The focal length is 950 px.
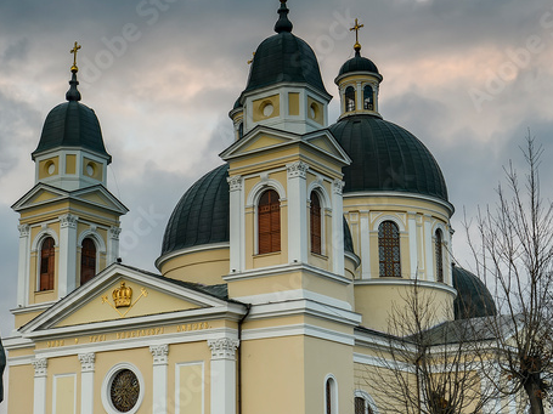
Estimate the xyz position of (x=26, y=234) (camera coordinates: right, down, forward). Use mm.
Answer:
(-10913, 1201, 40748)

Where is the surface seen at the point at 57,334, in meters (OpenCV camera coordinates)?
(-8.42, 4.90, 35.84)

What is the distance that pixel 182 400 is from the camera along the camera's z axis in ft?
106

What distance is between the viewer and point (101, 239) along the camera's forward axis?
41.0 m

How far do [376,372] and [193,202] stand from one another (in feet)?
34.7

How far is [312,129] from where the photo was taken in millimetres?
34498

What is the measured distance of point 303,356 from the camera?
102 feet

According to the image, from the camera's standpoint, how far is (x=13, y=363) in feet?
127

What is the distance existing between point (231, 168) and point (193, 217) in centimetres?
610

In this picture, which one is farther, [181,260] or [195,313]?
[181,260]

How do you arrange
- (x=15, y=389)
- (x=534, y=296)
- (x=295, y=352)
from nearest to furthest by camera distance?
(x=534, y=296), (x=295, y=352), (x=15, y=389)

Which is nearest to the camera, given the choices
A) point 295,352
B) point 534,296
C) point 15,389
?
point 534,296

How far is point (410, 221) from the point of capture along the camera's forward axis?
1700 inches

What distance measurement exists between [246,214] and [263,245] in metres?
1.31

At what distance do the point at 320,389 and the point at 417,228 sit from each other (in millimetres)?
13446

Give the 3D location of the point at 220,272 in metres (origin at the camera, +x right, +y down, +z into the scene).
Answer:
(-2.26, 2.65, 38.16)

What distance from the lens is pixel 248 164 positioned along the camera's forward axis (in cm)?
3392

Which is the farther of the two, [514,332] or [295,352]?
[295,352]

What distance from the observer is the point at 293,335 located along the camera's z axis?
31.4 meters

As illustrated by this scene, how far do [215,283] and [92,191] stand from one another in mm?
6841

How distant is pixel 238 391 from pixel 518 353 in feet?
49.1

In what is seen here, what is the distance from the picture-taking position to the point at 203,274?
38.6 m

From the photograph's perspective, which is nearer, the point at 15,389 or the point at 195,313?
the point at 195,313
